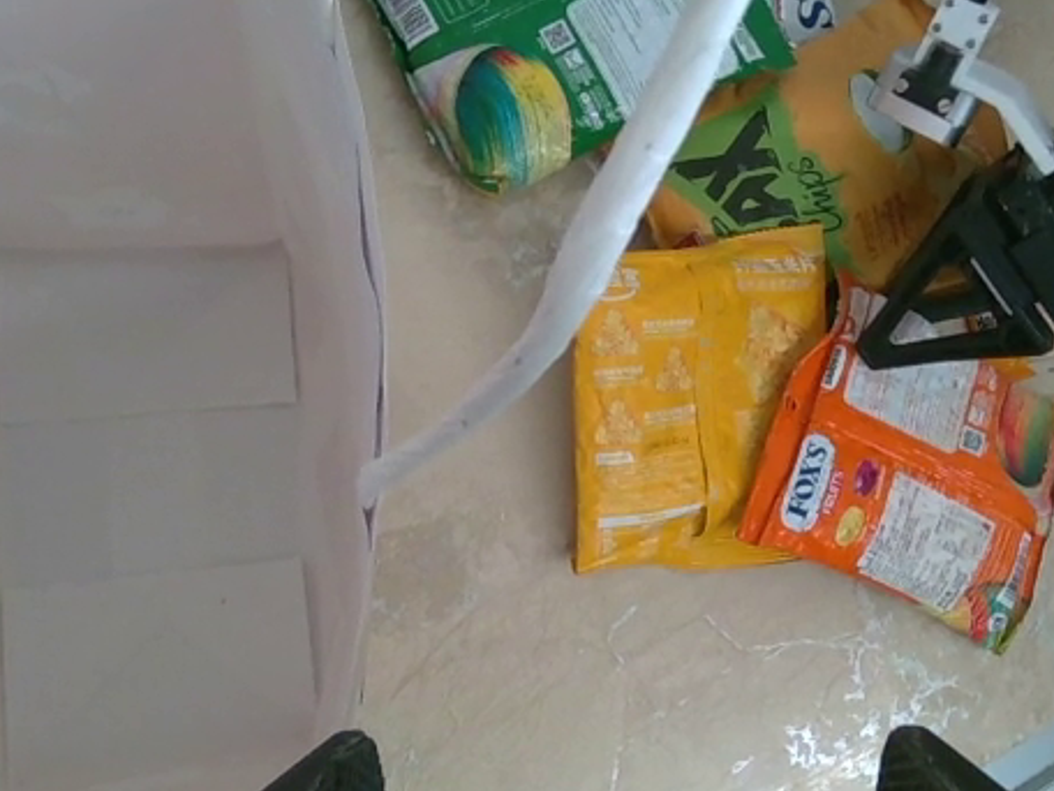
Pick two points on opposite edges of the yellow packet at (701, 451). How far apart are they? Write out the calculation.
Real size ≈ 13.8 cm
Opposite edges: (699, 247), (703, 566)
Size in the image = √((703 - 699)² + (566 - 247)²) = 319 px
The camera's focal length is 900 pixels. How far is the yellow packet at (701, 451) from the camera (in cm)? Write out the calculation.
Depth = focal length × real size / size in the image = 900 × 13.8 / 319 = 38.9 cm
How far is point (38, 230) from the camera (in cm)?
35.8
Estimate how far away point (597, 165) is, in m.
0.428
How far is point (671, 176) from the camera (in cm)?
41.2
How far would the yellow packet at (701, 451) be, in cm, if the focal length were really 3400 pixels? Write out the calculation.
Depth = focal length × real size / size in the image = 3400 × 13.8 / 319 = 147.1 cm
